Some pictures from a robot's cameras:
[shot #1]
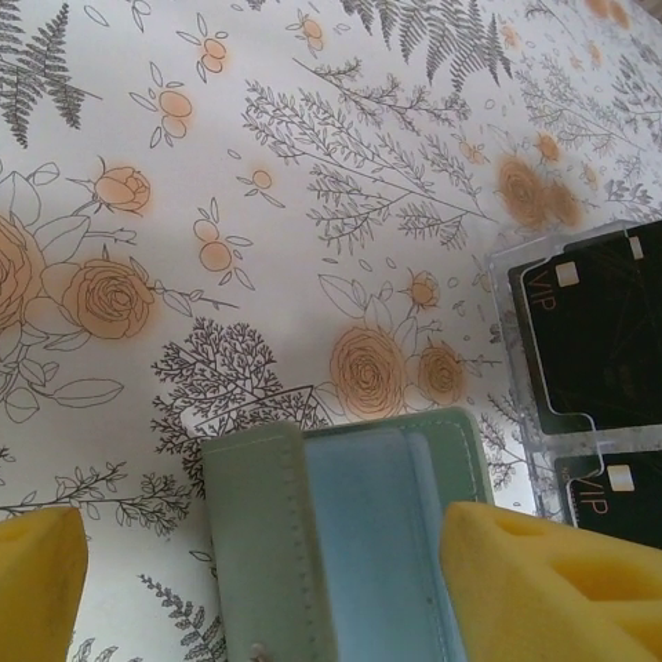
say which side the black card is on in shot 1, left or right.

Right.

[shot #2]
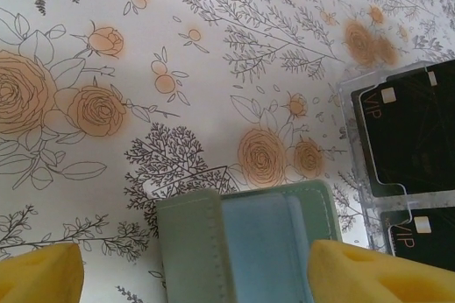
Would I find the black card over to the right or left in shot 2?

Right.

